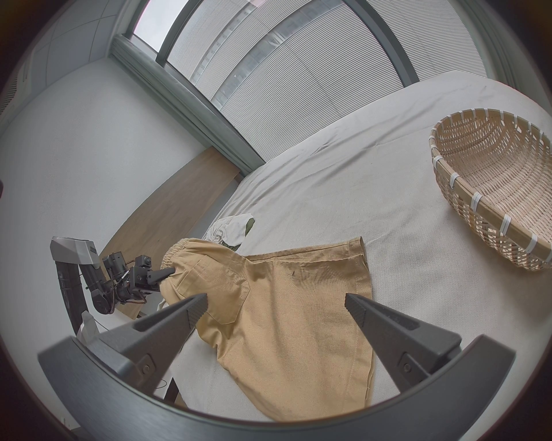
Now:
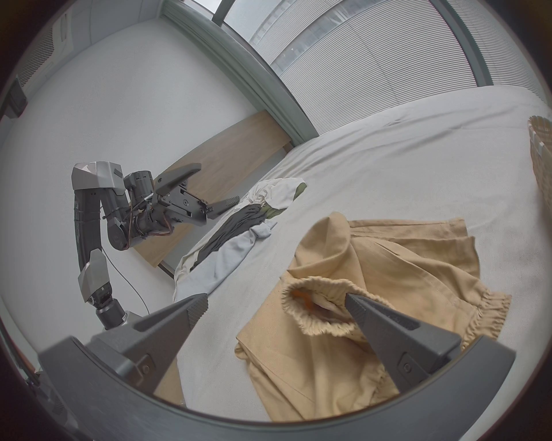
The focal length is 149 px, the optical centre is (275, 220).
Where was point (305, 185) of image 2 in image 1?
[253, 220]
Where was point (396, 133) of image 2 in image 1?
[322, 159]
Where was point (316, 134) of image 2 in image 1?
[262, 162]
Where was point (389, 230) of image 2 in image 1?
[309, 255]
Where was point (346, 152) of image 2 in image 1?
[284, 184]
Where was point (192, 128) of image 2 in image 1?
[145, 174]
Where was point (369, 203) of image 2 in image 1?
[297, 234]
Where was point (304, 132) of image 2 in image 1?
[251, 162]
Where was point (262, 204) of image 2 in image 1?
[220, 243]
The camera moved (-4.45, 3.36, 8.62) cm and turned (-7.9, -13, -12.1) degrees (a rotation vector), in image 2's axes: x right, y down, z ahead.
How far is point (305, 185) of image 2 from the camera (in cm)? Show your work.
Same point in image 1: (253, 220)
Lens distortion: small
Without the rotation = (253, 220) rotated by (7.9, 13, 12.1) degrees = (289, 198)
Parallax in x = 289 - 305 = -16 px
Pixels from centre = 289 - 275 = 14 px
Depth = (focal length × move right - pixels from centre × move ahead) / parallax = (149 × (-4.45) - 14 × 8.62) / (-16) = (-663.05 - 120.68) / (-16) = -783.73 / (-16) = 49.0 cm
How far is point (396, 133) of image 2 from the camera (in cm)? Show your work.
Same point in image 1: (322, 159)
Lens distortion: too large to triangulate
Depth ≈ 34.3 cm
